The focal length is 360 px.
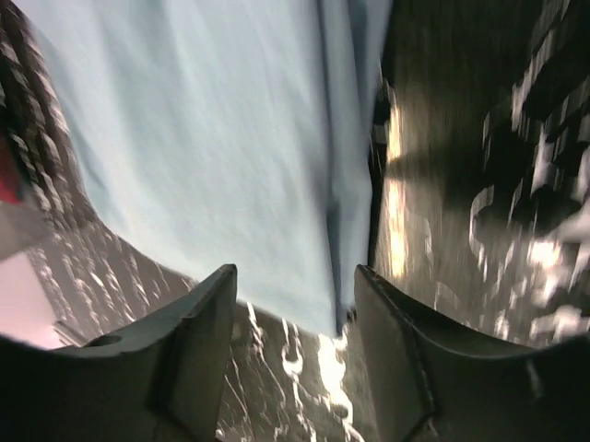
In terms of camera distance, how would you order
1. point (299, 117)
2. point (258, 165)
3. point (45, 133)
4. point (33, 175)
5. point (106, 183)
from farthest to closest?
point (33, 175) > point (45, 133) > point (106, 183) > point (258, 165) > point (299, 117)

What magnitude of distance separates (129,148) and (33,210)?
15.27 inches

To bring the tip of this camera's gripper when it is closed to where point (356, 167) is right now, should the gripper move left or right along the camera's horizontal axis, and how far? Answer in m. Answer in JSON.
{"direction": "right", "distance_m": 0.030}

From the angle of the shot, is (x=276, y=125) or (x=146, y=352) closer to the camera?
(x=146, y=352)

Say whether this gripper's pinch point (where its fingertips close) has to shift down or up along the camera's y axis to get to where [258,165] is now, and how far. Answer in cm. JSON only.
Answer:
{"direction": "up", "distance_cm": 5.1}

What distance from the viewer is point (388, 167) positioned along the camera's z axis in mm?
175

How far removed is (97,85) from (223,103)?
0.110 meters

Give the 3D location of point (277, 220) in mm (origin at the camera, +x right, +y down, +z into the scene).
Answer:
(-12, -2, 195)

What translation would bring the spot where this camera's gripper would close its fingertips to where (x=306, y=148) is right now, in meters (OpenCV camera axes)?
(0.005, -0.055, 0.019)

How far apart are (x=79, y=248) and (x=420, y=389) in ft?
1.739

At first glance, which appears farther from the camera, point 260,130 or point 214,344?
point 260,130

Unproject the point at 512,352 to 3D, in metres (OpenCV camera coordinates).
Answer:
(0.038, 0.023, 0.064)

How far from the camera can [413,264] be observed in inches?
7.38

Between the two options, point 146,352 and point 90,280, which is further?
point 90,280

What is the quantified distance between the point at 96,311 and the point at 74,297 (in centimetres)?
8.1

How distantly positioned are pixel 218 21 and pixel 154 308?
339mm

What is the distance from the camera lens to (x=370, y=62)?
0.525 ft

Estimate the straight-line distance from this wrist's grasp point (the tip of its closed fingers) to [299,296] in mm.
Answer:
67

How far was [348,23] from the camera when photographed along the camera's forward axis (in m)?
0.152

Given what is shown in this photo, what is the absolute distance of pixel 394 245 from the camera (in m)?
0.190

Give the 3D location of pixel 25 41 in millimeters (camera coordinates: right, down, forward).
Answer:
(-268, -180, 350)

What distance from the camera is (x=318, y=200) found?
0.178 meters

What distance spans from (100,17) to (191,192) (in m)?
0.118

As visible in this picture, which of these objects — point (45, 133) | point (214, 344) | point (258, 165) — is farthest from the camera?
point (45, 133)

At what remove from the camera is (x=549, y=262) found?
0.486ft

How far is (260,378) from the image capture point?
0.332m

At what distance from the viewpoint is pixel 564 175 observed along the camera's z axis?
0.438ft
